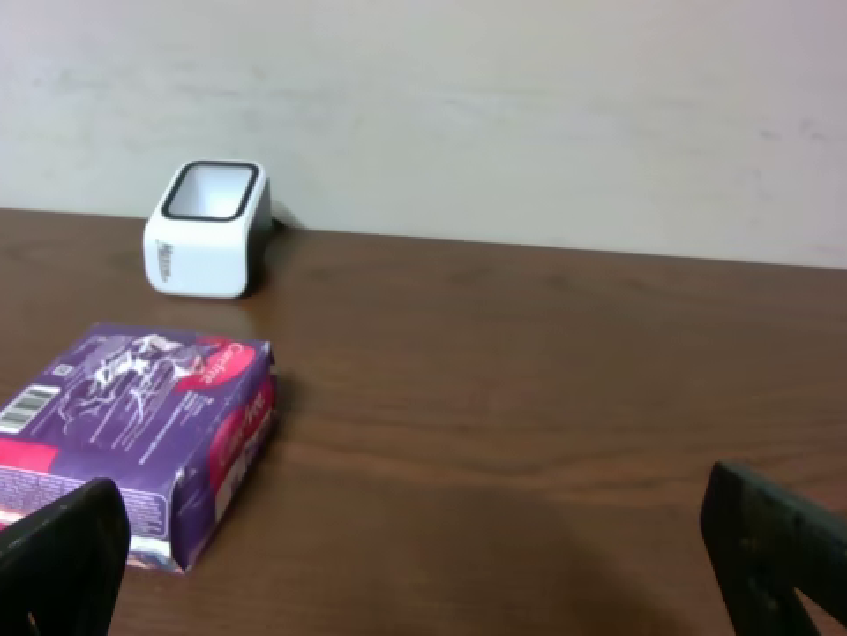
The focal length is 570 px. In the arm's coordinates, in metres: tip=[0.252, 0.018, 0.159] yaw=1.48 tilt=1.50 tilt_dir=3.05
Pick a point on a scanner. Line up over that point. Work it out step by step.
Scanner: pixel (209, 227)
Where the gripper would land: below the picture
Offset right in the picture ≈ -0.157 m
Offset up in the picture ≈ 0.372 m
Picture right, in the arm's axes = (cos(yaw), sin(yaw)) = (cos(1.48), sin(1.48)) = (0.091, 0.996)
Picture up, in the arm's axes = (-sin(yaw), cos(yaw)) = (-0.996, 0.091)
Move = offset right × picture right + offset up × picture up = -0.157 × (0.091, 0.996) + 0.372 × (-0.996, 0.091) = (-0.385, -0.123) m
New position = tip + move = (0.252, 0.018) + (-0.385, -0.123) = (-0.133, -0.105) m
Distance to move = √((-0.385)² + (-0.123)²) = 0.404 m
Lined up before moving (within 0.02 m)? 0.404 ≥ 0.02, so no
